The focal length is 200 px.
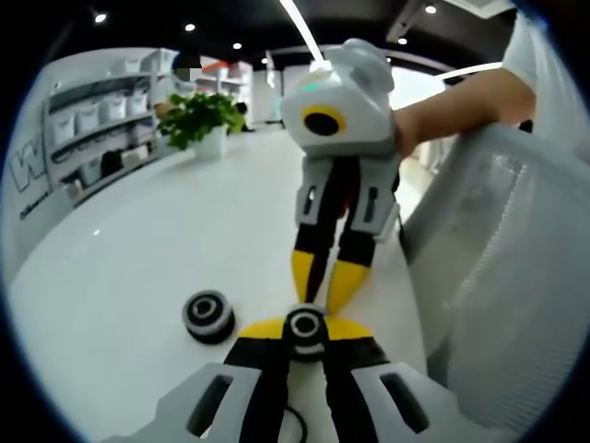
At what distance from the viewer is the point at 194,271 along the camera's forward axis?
18.7cm

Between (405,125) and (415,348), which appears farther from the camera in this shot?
(405,125)

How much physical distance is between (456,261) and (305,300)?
16.0 cm

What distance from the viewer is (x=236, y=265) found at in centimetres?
19.8

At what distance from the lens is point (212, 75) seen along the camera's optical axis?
2326mm

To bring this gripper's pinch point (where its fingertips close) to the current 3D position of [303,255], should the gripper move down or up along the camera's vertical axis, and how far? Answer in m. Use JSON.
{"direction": "up", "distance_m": 0.037}

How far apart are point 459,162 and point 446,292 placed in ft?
0.474

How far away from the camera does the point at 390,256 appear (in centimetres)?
20.3

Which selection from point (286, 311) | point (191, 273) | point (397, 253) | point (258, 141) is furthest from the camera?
point (258, 141)

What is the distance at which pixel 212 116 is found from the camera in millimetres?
578

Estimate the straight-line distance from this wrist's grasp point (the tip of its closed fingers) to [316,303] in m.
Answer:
0.044

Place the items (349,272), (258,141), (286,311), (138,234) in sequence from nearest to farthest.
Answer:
(349,272) < (286,311) < (138,234) < (258,141)

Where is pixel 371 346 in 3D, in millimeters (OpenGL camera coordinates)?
(30, -52, -70)

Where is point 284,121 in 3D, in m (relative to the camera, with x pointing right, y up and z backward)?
(-0.011, 0.071, -0.119)

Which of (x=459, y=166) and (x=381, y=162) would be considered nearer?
(x=381, y=162)

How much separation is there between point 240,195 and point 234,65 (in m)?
4.301

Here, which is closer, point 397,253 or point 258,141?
point 397,253

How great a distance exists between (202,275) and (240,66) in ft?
15.258

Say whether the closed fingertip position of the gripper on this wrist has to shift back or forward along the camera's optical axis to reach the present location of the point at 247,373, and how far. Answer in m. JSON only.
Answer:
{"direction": "back", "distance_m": 0.062}

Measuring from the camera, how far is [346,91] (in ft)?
0.295

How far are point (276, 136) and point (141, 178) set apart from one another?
898 millimetres

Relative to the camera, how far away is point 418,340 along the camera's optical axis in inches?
4.55

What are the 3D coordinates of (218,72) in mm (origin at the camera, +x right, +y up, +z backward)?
(-1377, 2580, -2315)

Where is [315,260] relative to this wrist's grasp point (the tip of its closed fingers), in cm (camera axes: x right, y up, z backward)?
(0.8, 3.2, -3.4)

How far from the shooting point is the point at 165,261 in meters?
0.198

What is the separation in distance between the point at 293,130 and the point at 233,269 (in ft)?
0.477

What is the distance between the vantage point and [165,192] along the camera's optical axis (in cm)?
41.4
